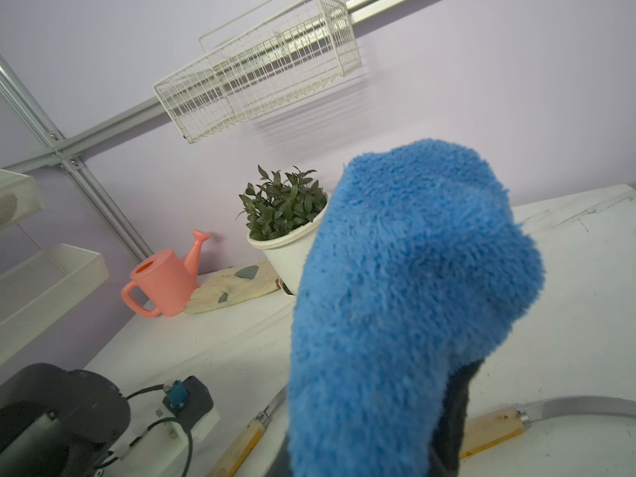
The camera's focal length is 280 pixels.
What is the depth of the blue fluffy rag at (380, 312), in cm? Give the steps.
Physical span ≈ 4.6 cm
Edge pixels: (301, 282), (489, 353)
Span in pixels = √((489 − 301)² + (353 − 282)²) = 201 px
Distance from the camera = focal length × physical span / span in pixels = 280 × 4.6 / 201 = 6.4 cm
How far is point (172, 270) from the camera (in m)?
0.630
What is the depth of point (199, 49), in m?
0.502
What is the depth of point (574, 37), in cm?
41.7
